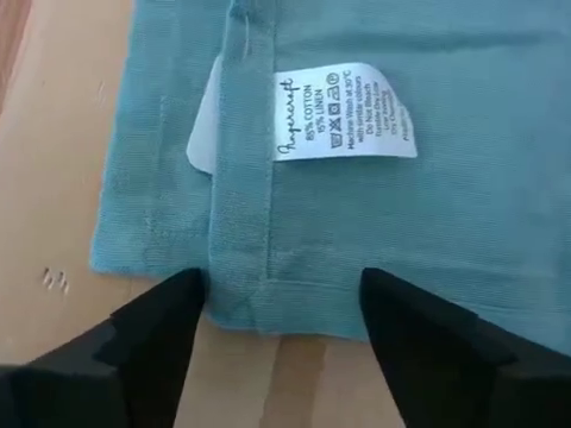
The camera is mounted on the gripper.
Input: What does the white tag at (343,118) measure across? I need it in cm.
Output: Approximately 2.7 centimetres.
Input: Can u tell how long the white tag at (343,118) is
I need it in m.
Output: Approximately 0.039 metres.
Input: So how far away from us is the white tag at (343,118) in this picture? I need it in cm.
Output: Approximately 10.9 centimetres.
